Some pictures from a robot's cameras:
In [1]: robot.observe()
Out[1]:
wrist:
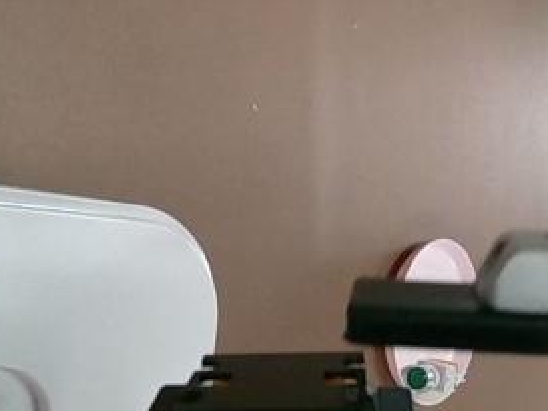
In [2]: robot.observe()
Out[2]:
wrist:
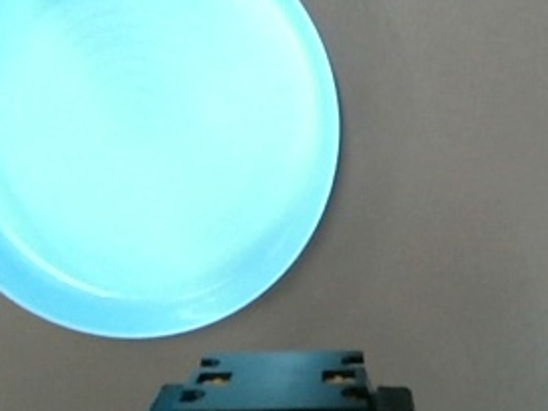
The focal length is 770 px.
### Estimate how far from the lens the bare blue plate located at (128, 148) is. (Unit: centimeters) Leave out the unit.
35.4

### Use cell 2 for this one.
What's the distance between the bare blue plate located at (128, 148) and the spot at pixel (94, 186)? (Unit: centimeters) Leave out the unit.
2.4

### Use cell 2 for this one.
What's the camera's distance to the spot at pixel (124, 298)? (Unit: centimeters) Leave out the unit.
36.1

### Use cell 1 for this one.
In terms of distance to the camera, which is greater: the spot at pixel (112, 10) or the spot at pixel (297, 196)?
spot at pixel (297, 196)

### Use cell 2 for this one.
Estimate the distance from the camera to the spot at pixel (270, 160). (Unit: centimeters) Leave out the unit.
34.5

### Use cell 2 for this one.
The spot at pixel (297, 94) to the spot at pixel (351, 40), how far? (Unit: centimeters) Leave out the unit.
3.3

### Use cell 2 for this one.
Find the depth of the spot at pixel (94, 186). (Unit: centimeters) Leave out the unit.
35.9

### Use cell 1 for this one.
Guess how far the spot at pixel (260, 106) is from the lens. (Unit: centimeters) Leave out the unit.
65.4

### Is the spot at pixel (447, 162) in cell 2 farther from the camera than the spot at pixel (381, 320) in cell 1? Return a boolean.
True

